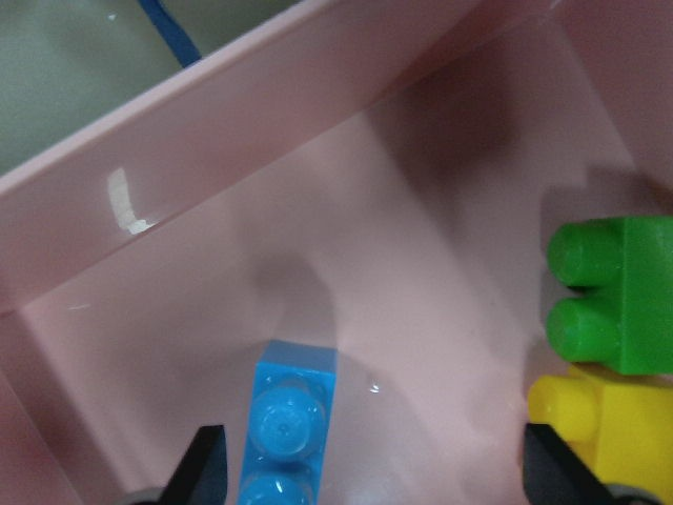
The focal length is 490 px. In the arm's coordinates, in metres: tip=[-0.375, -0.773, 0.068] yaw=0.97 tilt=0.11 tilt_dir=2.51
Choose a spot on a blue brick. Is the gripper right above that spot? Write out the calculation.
Blue brick: at (296, 376)
Going straight down, the gripper lands at: (366, 376)
Offset right in the image ≈ -0.029 m
Offset up in the image ≈ 0.009 m
Image right, in the arm's axes = (cos(yaw), sin(yaw)) = (cos(0.97), sin(0.97)) = (0.565, 0.825)
Image up, in the arm's axes = (-sin(yaw), cos(yaw)) = (-0.825, 0.565)
Move = offset right × image right + offset up × image up = -0.029 × (0.565, 0.825) + 0.009 × (-0.825, 0.565) = (-0.024, -0.019) m
Goal = tip + move = (-0.375, -0.773) + (-0.024, -0.019) = (-0.399, -0.792) m
Length of the move = √((-0.024)² + (-0.019)²) = 0.031 m
Lined up (within 0.02 m)? 0.031 ≥ 0.02, so no
